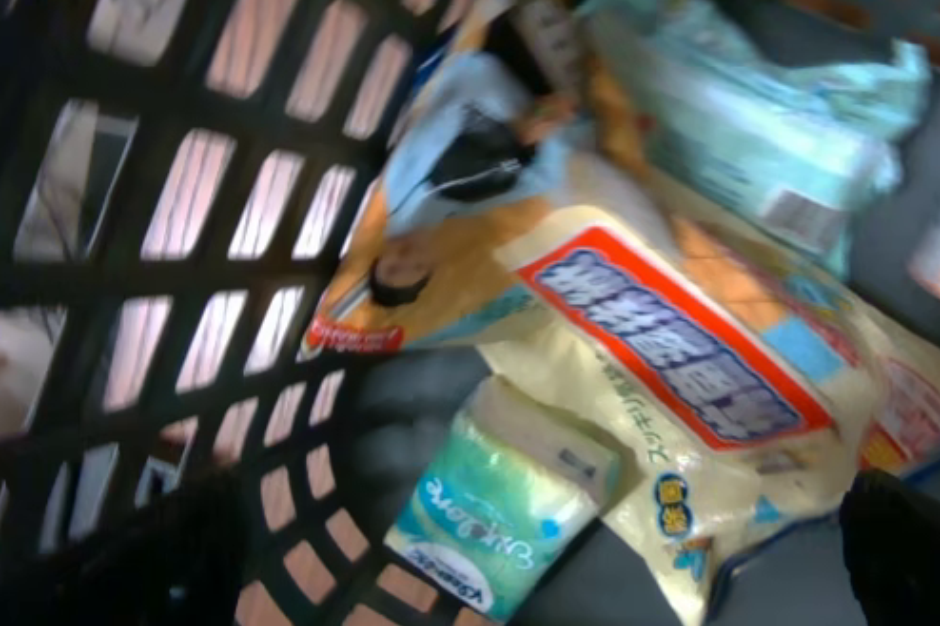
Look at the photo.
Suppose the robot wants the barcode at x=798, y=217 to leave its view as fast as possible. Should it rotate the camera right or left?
left
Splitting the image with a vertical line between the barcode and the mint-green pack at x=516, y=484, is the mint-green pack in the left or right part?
left
